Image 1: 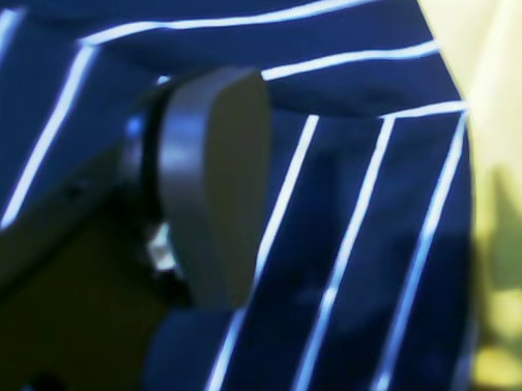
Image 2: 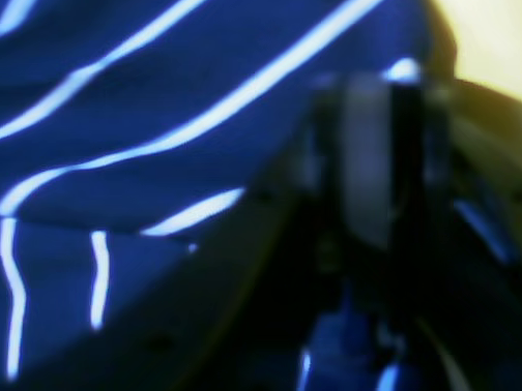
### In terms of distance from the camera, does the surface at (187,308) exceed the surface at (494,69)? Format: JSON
{"result": false}

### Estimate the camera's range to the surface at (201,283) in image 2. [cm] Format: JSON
{"result_cm": 7.1}

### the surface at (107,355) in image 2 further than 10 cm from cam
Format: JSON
{"result": false}

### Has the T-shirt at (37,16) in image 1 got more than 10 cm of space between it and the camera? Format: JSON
{"result": true}

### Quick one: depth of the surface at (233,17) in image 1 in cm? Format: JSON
{"result_cm": 21.1}

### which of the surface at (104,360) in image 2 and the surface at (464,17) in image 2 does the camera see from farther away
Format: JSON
{"result": "surface at (464,17) in image 2"}

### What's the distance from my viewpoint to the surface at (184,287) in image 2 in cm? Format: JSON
{"result_cm": 7.1}

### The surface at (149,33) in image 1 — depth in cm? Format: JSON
{"result_cm": 21.2}

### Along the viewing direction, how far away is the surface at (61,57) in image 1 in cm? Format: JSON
{"result_cm": 21.3}

